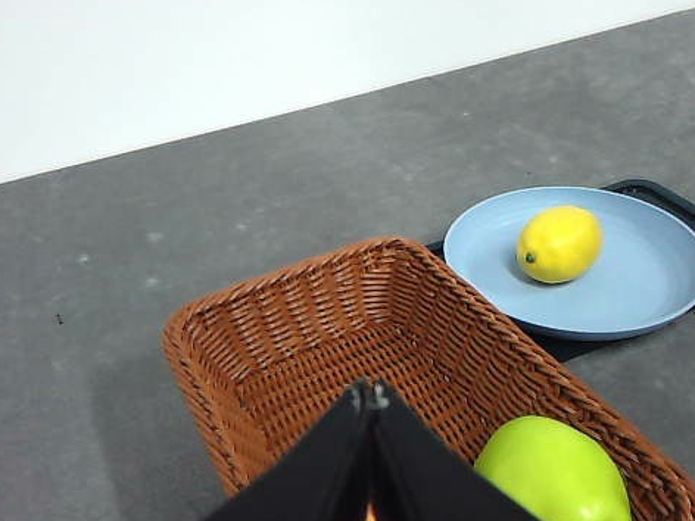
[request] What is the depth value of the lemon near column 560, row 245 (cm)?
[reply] Approximately 49.6 centimeters.
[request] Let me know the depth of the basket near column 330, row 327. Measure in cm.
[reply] Roughly 49.3 centimeters.
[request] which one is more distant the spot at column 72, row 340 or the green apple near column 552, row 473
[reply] The spot at column 72, row 340 is the farther one.
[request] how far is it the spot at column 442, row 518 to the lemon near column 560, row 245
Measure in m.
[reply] I'd say 0.444 meters.
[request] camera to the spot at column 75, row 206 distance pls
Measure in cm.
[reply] 69.5 centimeters from the camera.
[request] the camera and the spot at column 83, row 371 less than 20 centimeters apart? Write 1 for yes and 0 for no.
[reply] 0
